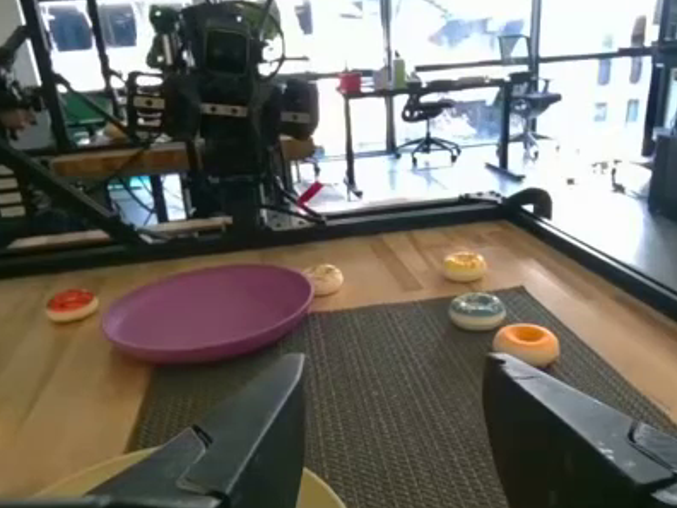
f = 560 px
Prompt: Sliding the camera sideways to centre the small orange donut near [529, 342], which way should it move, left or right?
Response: right

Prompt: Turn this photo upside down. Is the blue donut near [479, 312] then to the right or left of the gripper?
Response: left

